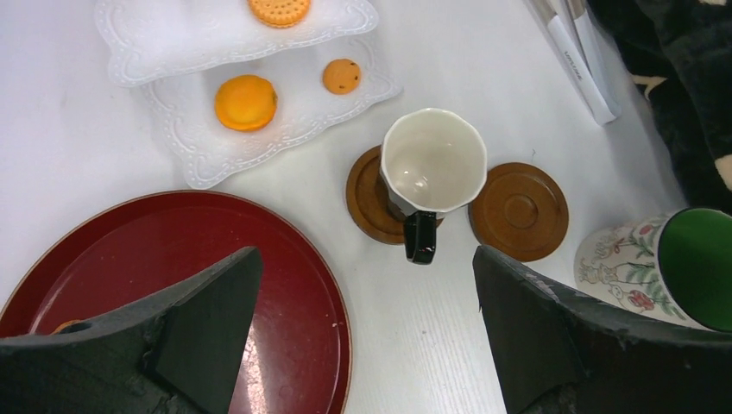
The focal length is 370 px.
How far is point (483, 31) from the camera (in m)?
0.46
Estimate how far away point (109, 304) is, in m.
0.34
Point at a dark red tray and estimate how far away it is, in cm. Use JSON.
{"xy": [154, 241], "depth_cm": 35.9}
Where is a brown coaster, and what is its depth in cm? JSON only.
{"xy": [367, 193], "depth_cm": 38.6}
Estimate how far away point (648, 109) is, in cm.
45.6
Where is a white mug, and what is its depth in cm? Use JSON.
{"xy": [433, 147], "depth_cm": 31.7}
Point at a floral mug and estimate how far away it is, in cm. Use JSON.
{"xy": [654, 262], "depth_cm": 29.6}
